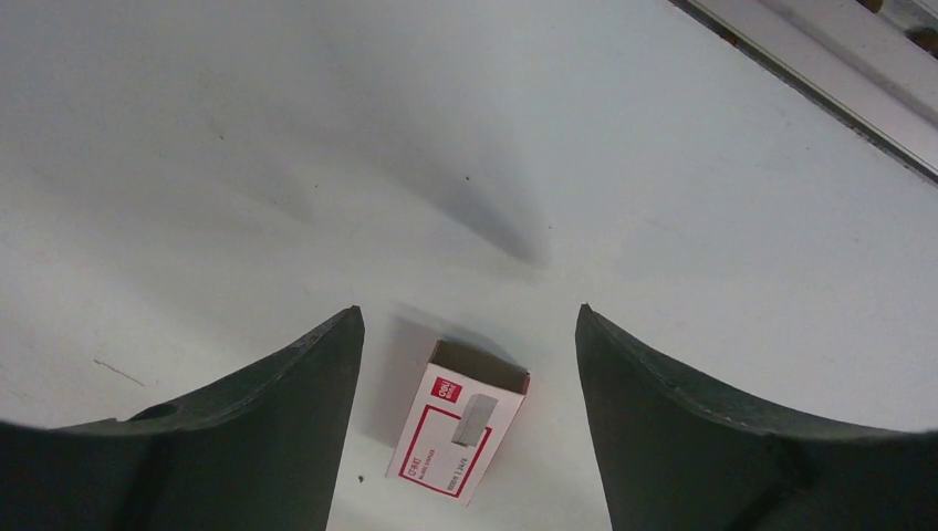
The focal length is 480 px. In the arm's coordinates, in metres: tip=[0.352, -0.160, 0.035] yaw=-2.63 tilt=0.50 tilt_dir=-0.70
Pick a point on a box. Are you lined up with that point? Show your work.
Box: pixel (473, 386)
Going straight down, the gripper lands at: (481, 283)
Gap right in the image ≈ 0.000 m
Gap up in the image ≈ -0.034 m
Image right, in the arm's axes = (cos(yaw), sin(yaw)) = (cos(-2.63), sin(-2.63)) = (-0.872, -0.490)
Image up, in the arm's axes = (-sin(yaw), cos(yaw)) = (0.490, -0.872)
Move = gap right · image right + gap up · image up = 0.000 · (-0.872, -0.490) + (-0.034) · (0.490, -0.872) = (-0.017, 0.030) m
New position = tip + move = (0.352, -0.160) + (-0.017, 0.030) = (0.335, -0.130) m
Length of the move = √((-0.017)² + 0.030²) = 0.034 m
Lined up (within 0.02 m)? 0.034 ≥ 0.02, so no
